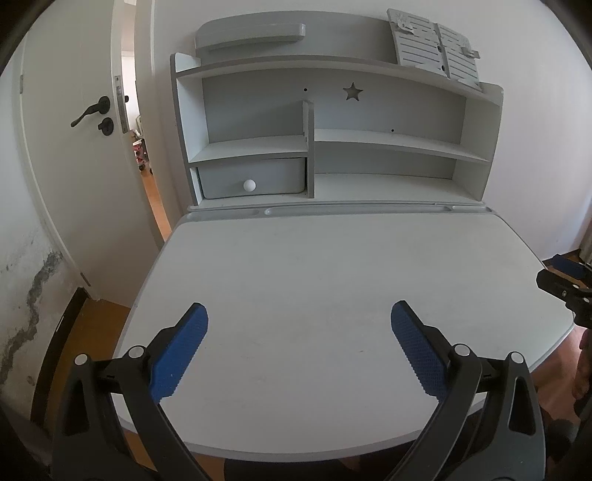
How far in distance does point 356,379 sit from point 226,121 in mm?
577

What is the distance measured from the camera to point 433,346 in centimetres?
6.7

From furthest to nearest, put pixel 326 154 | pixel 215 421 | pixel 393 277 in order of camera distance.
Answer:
1. pixel 326 154
2. pixel 393 277
3. pixel 215 421

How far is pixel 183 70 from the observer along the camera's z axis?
29.3cm

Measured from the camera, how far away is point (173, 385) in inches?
2.54

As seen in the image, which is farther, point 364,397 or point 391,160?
point 391,160

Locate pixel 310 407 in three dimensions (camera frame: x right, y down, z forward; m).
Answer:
(0.012, 0.153, 0.166)

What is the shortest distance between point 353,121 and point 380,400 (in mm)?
568

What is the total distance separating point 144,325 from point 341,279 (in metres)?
0.270

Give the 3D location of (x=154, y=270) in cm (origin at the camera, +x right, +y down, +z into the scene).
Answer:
(-22.8, 4.9, 30.9)

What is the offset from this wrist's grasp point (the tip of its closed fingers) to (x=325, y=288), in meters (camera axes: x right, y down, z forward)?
(0.035, 0.027, 0.152)

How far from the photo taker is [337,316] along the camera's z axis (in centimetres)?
24.9

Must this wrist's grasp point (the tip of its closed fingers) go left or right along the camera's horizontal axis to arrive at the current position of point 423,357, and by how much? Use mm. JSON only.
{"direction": "right", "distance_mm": 50}

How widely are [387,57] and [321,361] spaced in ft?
2.071

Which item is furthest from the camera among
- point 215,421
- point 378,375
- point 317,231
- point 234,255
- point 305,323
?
point 317,231

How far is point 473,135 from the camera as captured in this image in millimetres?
453

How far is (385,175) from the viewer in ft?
1.937

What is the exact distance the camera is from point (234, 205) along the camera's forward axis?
1.515ft

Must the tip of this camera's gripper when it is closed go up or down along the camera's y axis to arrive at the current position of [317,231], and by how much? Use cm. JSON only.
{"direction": "up", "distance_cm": 4.9}

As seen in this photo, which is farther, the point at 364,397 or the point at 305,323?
the point at 305,323

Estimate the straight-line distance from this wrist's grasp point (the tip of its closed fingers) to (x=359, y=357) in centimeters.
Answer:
13.1

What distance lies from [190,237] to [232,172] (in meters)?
0.162

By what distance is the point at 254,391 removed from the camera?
0.588 ft

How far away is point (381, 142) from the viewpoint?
41.2 centimetres

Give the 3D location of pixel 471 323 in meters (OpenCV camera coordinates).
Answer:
(0.226, 0.109, 0.216)

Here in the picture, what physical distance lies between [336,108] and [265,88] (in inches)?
7.13
